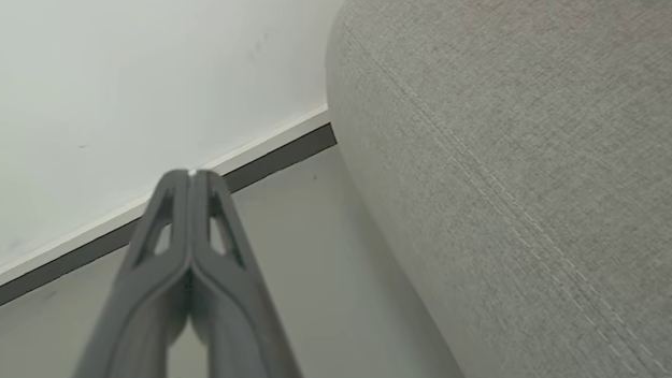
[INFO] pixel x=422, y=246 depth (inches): 13.1
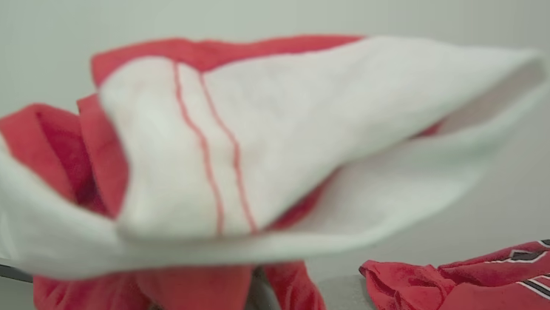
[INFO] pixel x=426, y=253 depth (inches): 28.0
